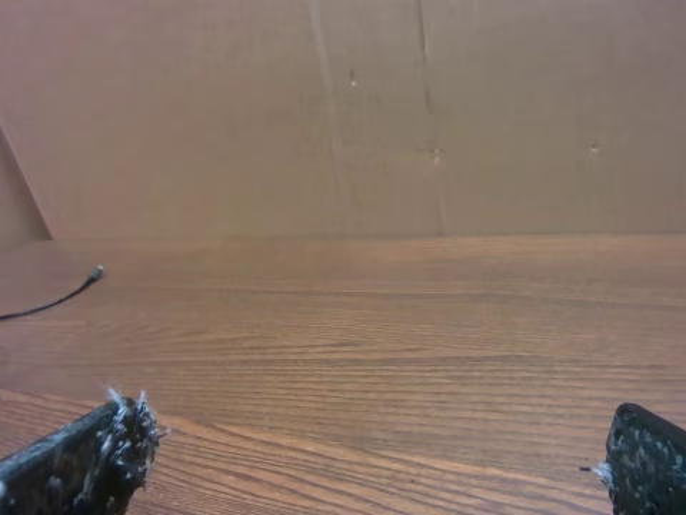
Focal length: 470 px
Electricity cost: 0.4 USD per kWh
Is the gap between the camera and the brown cardboard wall at (403, 115) smaller than 1000 millimetres? True or false?

True.

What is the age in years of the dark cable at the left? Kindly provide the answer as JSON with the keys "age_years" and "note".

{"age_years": null, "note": "The age of the cable cannot be determined from the photo."}

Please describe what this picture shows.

The picture shows a brown surface with a wood-grain pattern in front of an upright cardboard panel, with the end of a dark cable at the left and two dark, worn gripper fingertips at the lower corners.

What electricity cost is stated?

0.4 USD per kWh

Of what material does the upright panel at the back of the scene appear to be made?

Brown cardboard

